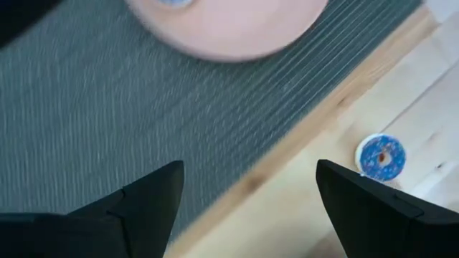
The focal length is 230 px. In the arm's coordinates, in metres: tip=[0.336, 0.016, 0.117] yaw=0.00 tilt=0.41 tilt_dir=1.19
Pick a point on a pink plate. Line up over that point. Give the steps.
Pink plate: at (228, 31)
Where the gripper would land: (222, 154)
Error right in the picture ~ 0.004 m
Error up in the picture ~ 0.117 m
Picture right, in the arm's axes = (cos(yaw), sin(yaw)) = (cos(0.00), sin(0.00)) = (1.000, 0.000)
Picture up, in the arm's axes = (-sin(yaw), cos(yaw)) = (0.000, 1.000)
Move = error right * picture right + error up * picture up = 0.004 * (1.000, 0.000) + 0.117 * (0.000, 1.000) = (0.004, 0.117) m
Target = tip + move = (0.336, 0.016) + (0.004, 0.117) = (0.340, 0.133) m
Length of the move = sqrt(0.004**2 + 0.117**2) = 0.117 m
Already lined up (within 0.02 m)? 0.117 >= 0.02, so no
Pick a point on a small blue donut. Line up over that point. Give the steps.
Small blue donut: at (383, 156)
Where the gripper would land: (222, 154)
Error right in the picture ~ 0.165 m
Error up in the picture ~ -0.003 m
Picture right, in the arm's axes = (cos(yaw), sin(yaw)) = (cos(0.00), sin(0.00)) = (1.000, 0.000)
Picture up, in the arm's axes = (-sin(yaw), cos(yaw)) = (0.000, 1.000)
Move = error right * picture right + error up * picture up = 0.165 * (1.000, 0.000) + (-0.003) * (0.000, 1.000) = (0.165, -0.003) m
Target = tip + move = (0.336, 0.016) + (0.165, -0.003) = (0.501, 0.013) m
Length of the move = sqrt(0.165**2 + (-0.003)**2) = 0.165 m
Already lined up (within 0.02 m)? 0.165 >= 0.02, so no
